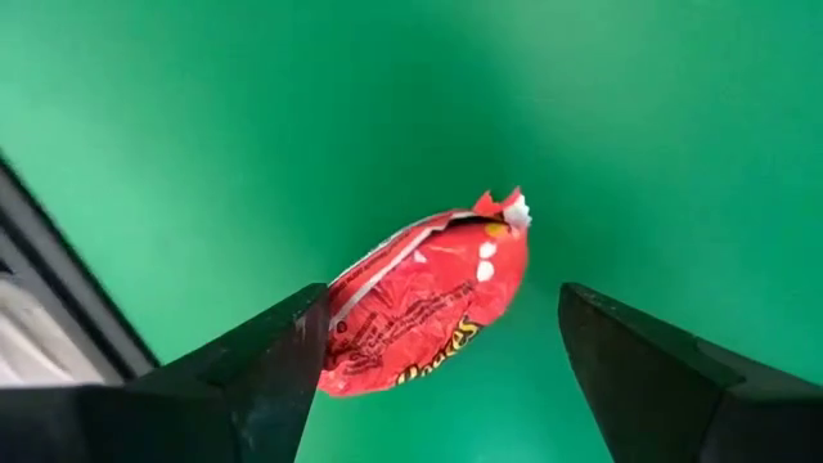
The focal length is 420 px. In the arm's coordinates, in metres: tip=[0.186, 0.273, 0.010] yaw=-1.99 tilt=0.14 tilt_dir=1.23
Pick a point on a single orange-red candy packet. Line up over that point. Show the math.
Single orange-red candy packet: at (425, 309)
Spot straight below the gripper: (450, 300)
Gap right in the picture ≈ -0.006 m
Gap up in the picture ≈ 0.002 m
Picture right, in the arm's axes = (cos(yaw), sin(yaw)) = (cos(-1.99), sin(-1.99)) = (-0.407, -0.913)
Picture up, in the arm's axes = (-sin(yaw), cos(yaw)) = (0.913, -0.407)
Move = gap right * picture right + gap up * picture up = -0.006 * (-0.407, -0.913) + 0.002 * (0.913, -0.407) = (0.004, 0.005) m
Target = tip + move = (0.186, 0.273) + (0.004, 0.005) = (0.190, 0.278) m
Length of the move = sqrt(0.004^2 + 0.005^2) = 0.006 m
Lined up before moving (within 0.02 m)? 0.006 < 0.02, so yes
